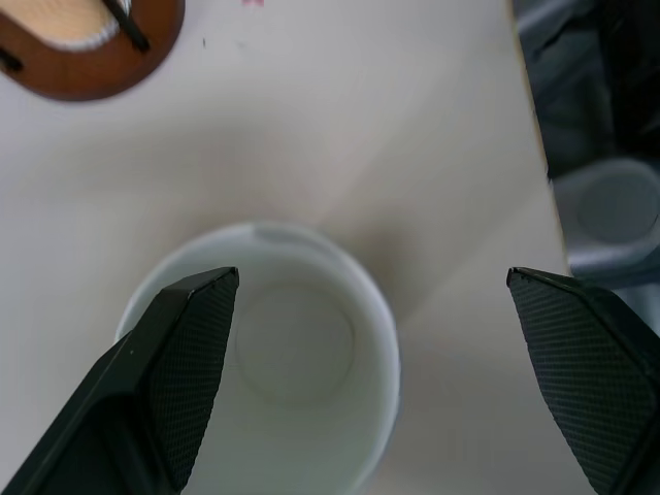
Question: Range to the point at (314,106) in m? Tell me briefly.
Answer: It's 0.204 meters away.

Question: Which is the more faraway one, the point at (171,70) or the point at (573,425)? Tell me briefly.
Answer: Farther: the point at (171,70)

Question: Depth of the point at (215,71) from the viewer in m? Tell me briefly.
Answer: Looks like 0.209 meters.

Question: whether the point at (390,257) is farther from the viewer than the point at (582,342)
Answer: Yep

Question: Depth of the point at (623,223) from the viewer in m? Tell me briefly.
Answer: 0.332 meters, roughly.

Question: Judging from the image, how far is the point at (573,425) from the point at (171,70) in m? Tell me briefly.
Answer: Around 0.225 meters, point to point.

